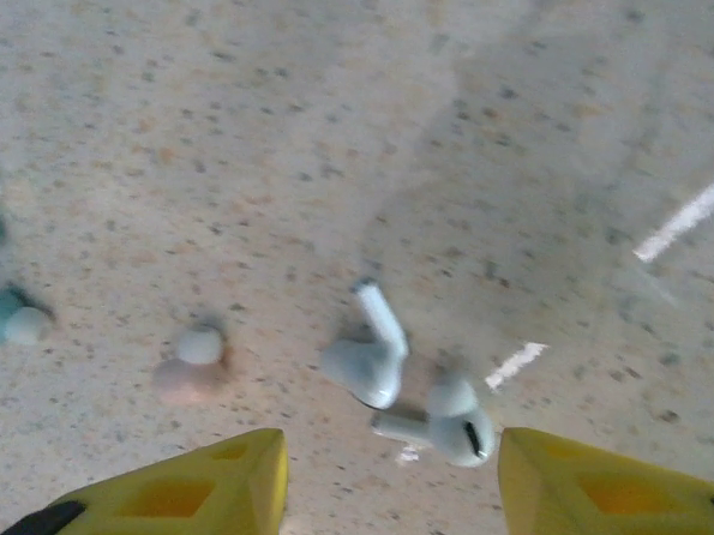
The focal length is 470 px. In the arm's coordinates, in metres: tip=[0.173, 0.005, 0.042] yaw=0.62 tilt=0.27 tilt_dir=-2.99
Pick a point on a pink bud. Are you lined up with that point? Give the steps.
Pink bud: pixel (198, 346)
Where the gripper would land: (423, 366)
Gap right in the image: about -0.062 m
Gap up in the image: about 0.004 m
Image right, in the arm's axes = (cos(yaw), sin(yaw)) = (cos(0.62), sin(0.62)) = (0.814, 0.581)
Image up, in the arm's axes = (-sin(yaw), cos(yaw)) = (-0.581, 0.814)
Move = gap right * image right + gap up * image up = -0.062 * (0.814, 0.581) + 0.004 * (-0.581, 0.814) = (-0.053, -0.033) m
Goal = tip + move = (0.173, 0.005) + (-0.053, -0.033) = (0.120, -0.028) m
Distance to move = sqrt((-0.053)^2 + (-0.033)^2) = 0.062 m
Lined up (within 0.02 m)? 0.062 >= 0.02, so no
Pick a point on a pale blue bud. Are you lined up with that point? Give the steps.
Pale blue bud: pixel (18, 322)
Where the gripper would land: (423, 366)
Gap right in the image: about -0.127 m
Gap up in the image: about 0.005 m
Image right, in the arm's axes = (cos(yaw), sin(yaw)) = (cos(0.62), sin(0.62)) = (0.814, 0.581)
Image up, in the arm's axes = (-sin(yaw), cos(yaw)) = (-0.581, 0.814)
Move = gap right * image right + gap up * image up = -0.127 * (0.814, 0.581) + 0.005 * (-0.581, 0.814) = (-0.106, -0.070) m
Goal = tip + move = (0.173, 0.005) + (-0.106, -0.070) = (0.067, -0.065) m
Distance to move = sqrt((-0.106)^2 + (-0.070)^2) = 0.127 m
Lined up (within 0.02 m)? 0.127 >= 0.02, so no
